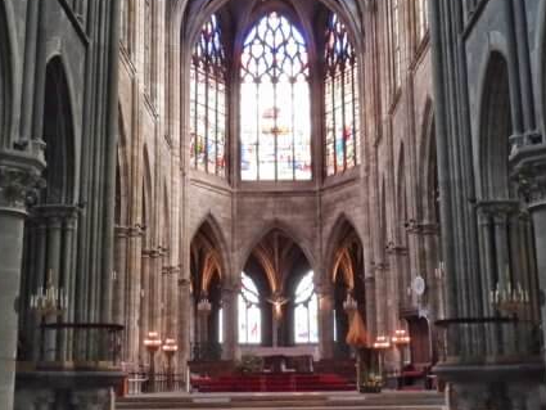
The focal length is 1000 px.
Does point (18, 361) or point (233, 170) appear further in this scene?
point (233, 170)

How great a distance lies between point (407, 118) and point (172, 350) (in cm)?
1510

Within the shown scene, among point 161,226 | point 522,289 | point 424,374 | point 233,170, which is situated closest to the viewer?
point 522,289

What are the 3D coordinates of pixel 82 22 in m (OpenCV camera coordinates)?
(-4.95, -4.75, 25.74)

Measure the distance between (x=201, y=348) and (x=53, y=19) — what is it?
3846cm

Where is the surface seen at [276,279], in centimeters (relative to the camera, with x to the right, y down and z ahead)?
(24, 453, 6200)

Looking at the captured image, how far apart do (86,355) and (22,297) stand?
222 cm

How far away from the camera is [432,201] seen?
38.6m

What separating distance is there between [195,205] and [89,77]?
91.1 feet

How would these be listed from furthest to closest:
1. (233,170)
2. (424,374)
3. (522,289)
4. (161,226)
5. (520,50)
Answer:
1. (233,170)
2. (161,226)
3. (424,374)
4. (522,289)
5. (520,50)

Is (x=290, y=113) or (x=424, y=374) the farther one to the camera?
(x=290, y=113)

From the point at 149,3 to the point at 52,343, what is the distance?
23.5 metres

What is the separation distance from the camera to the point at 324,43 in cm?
5889

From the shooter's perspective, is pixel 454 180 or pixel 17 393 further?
pixel 454 180

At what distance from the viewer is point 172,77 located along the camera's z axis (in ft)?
163

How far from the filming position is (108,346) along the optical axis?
26.1 meters

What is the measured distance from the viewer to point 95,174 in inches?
1085

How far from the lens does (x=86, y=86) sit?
1031 inches

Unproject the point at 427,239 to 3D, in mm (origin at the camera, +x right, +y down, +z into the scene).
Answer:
(5981, 1319, 39018)

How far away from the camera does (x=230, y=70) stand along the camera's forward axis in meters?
58.9

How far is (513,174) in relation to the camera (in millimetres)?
19580

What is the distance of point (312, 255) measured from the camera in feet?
187

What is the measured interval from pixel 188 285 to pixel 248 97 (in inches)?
513
